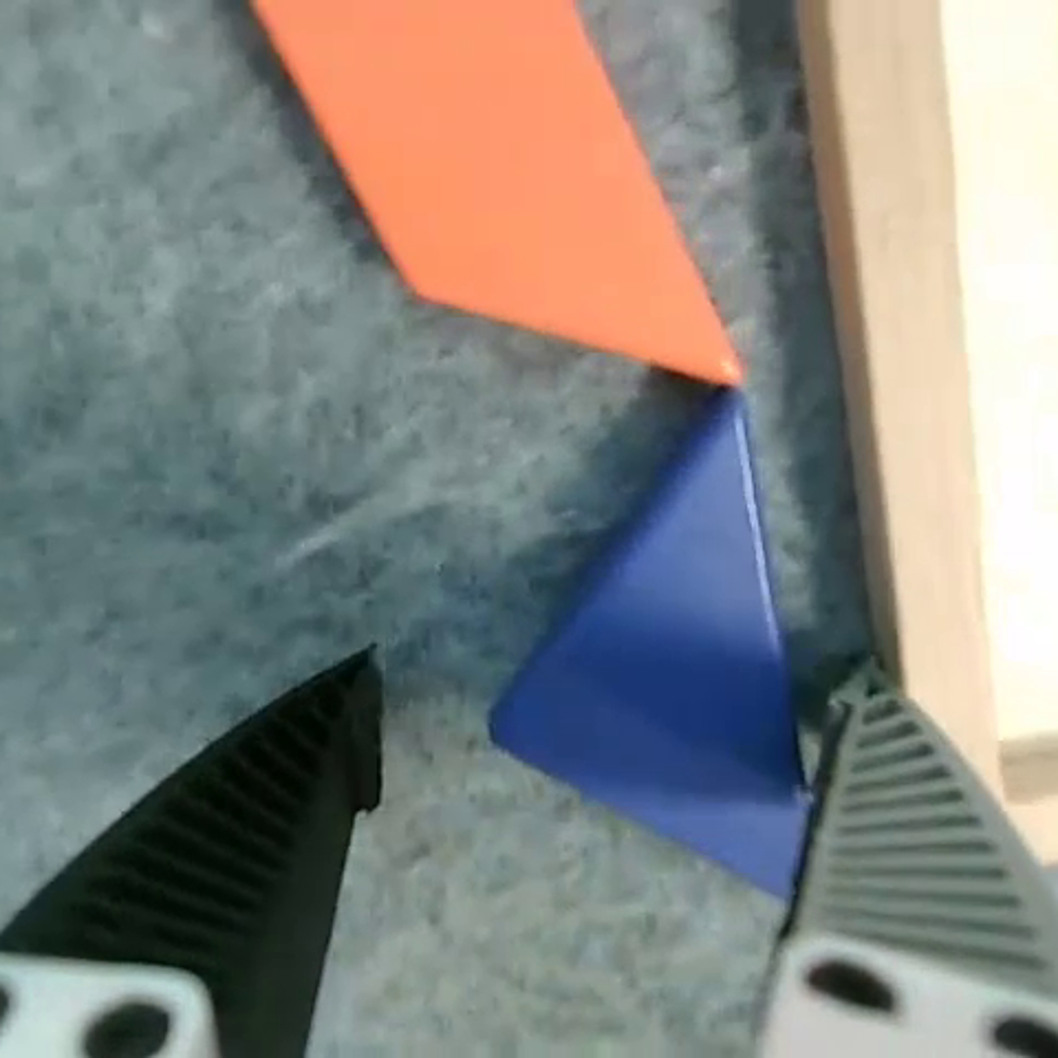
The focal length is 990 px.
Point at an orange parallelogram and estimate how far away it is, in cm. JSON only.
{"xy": [470, 120], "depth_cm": 9.4}
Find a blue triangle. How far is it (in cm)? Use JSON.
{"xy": [651, 699], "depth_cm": 11.1}
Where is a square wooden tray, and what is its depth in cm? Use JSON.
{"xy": [975, 122], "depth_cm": 9.7}
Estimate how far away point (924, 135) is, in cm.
9.1
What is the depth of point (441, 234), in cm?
9.7
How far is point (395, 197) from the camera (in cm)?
9.6
